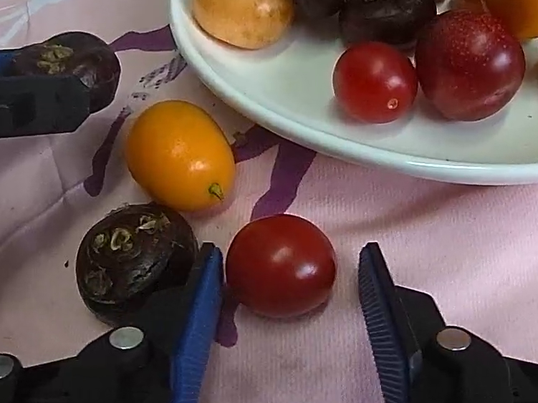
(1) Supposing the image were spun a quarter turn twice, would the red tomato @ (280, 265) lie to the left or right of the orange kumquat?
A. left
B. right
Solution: A.
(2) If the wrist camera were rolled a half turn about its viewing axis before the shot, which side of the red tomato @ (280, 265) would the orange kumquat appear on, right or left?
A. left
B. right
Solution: B.
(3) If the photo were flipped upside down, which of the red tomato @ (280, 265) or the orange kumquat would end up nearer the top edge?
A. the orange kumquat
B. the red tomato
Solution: B.
